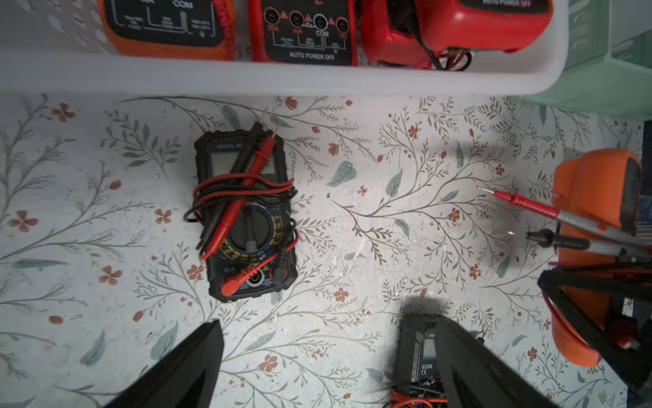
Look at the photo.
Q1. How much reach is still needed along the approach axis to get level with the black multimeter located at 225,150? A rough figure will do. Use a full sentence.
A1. In the pointing direction, the distance still to close between the jaws and the black multimeter located at 225,150 is 11 cm.

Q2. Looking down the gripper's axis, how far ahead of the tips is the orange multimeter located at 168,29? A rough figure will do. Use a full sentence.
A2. Measured along the approach axis, the fingertips are short of the orange multimeter located at 168,29 by 11 cm.

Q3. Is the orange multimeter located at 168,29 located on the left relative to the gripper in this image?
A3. Yes

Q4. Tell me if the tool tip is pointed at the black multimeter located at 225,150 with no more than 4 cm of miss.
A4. No

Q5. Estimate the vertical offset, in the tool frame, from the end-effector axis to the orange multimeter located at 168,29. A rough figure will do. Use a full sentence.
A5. The gripper's vertical error to the orange multimeter located at 168,29, expressed in its own frame, is 12 cm up.

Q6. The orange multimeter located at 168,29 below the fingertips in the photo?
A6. No.

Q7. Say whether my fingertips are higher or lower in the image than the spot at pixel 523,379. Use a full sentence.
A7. The fingertips are higher in the image.

